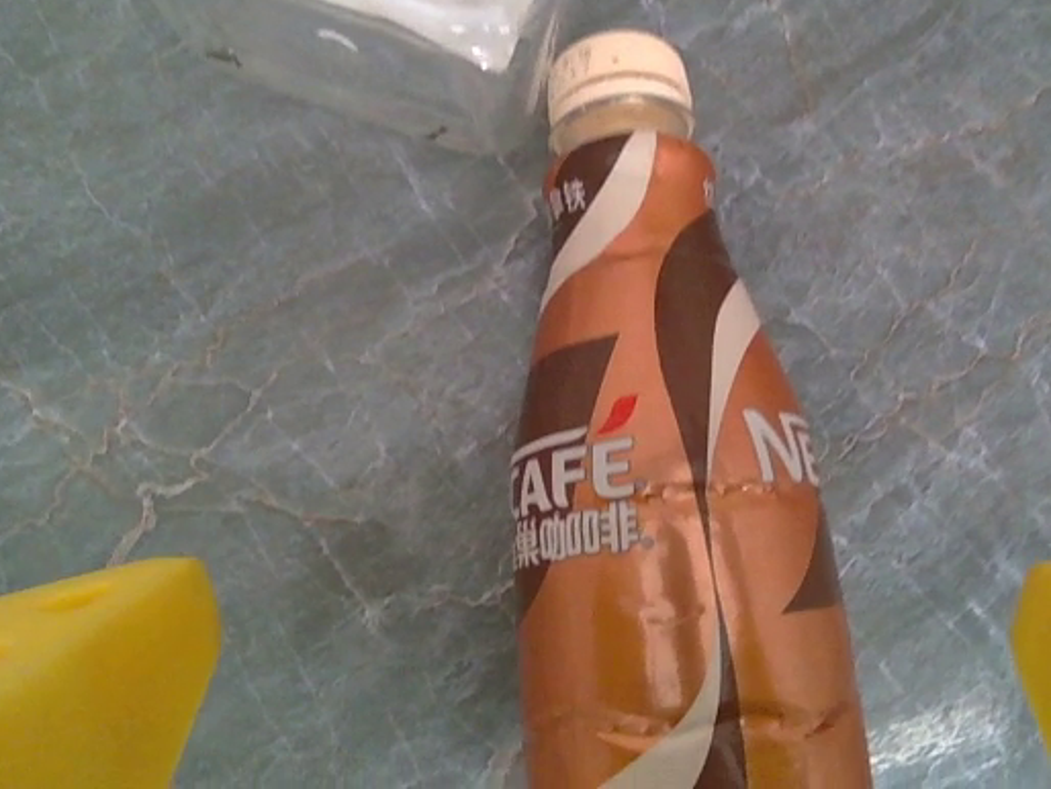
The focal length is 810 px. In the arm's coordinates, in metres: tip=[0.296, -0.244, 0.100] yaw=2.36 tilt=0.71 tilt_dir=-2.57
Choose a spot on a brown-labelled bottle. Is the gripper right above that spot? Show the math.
Brown-labelled bottle: at (683, 630)
Spot straight below the gripper: (576, 572)
Offset right in the picture ≈ 0.016 m
Offset up in the picture ≈ -0.008 m
Picture right, in the arm's axes = (cos(yaw), sin(yaw)) = (cos(2.36), sin(2.36)) = (-0.710, 0.704)
Picture up, in the arm's axes = (-sin(yaw), cos(yaw)) = (-0.704, -0.710)
Move = offset right * picture right + offset up * picture up = 0.016 * (-0.710, 0.704) + (-0.008) * (-0.704, -0.710) = (-0.006, 0.017) m
Goal = tip + move = (0.296, -0.244) + (-0.006, 0.017) = (0.290, -0.227) m
Distance to move = sqrt((-0.006)^2 + 0.017^2) = 0.018 m
Lined up (within 0.02 m)? 0.018 < 0.02, so yes
